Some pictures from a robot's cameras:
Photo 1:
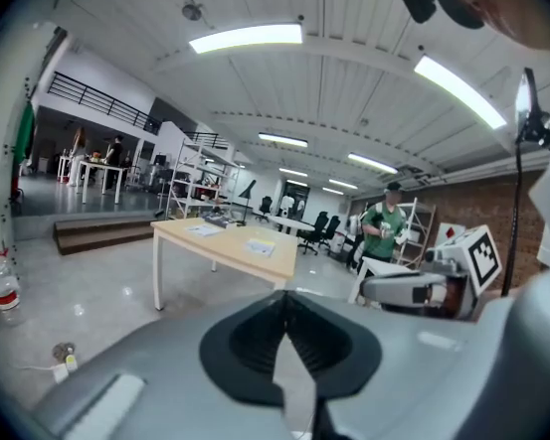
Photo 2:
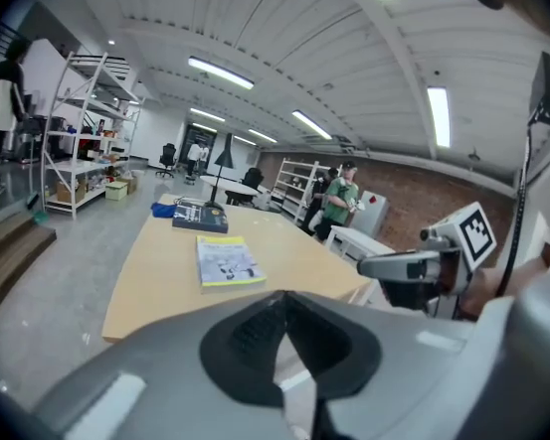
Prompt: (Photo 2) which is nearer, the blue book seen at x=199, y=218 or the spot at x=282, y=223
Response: The blue book seen at x=199, y=218

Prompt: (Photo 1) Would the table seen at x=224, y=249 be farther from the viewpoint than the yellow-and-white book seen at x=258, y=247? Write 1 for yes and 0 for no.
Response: 0

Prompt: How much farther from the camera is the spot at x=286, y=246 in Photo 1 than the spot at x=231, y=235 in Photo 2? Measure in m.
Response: 0.53m

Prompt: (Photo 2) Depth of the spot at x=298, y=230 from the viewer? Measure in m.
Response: 1.14m

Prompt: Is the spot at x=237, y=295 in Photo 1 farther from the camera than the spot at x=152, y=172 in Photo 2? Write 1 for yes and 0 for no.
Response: 0

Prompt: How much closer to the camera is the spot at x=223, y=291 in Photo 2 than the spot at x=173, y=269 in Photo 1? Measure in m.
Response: 1.22m

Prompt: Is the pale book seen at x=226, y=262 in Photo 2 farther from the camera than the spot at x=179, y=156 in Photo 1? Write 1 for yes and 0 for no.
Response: 0

